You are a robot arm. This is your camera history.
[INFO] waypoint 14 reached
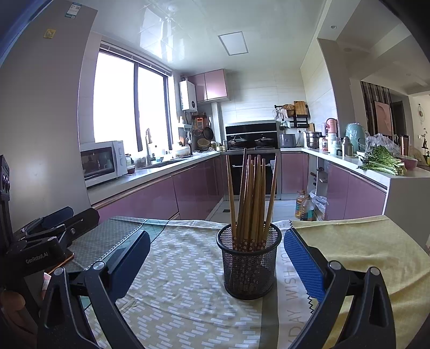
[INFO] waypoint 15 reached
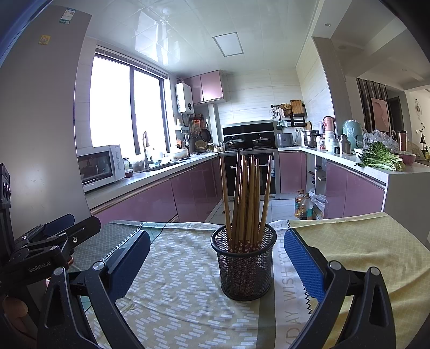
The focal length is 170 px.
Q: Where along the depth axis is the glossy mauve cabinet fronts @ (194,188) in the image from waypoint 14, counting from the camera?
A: About 1.6 meters.
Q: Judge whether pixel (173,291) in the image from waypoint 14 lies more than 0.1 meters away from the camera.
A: Yes.
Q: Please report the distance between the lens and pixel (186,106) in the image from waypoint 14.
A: About 2.4 meters.
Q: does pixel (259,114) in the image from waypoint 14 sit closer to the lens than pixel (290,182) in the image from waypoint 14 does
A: No.
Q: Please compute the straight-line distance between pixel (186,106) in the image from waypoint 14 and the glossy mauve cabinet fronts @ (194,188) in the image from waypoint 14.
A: About 1.5 meters.
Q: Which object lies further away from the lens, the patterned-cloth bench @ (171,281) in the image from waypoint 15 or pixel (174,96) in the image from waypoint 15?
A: Pixel (174,96) in the image from waypoint 15.
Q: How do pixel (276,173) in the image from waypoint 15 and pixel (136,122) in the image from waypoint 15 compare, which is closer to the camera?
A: Pixel (136,122) in the image from waypoint 15.
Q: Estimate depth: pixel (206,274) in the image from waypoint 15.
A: About 0.3 meters.
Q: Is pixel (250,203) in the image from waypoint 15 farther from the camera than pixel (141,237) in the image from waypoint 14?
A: Yes.
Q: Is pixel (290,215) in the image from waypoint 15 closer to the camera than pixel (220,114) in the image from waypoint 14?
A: Yes.
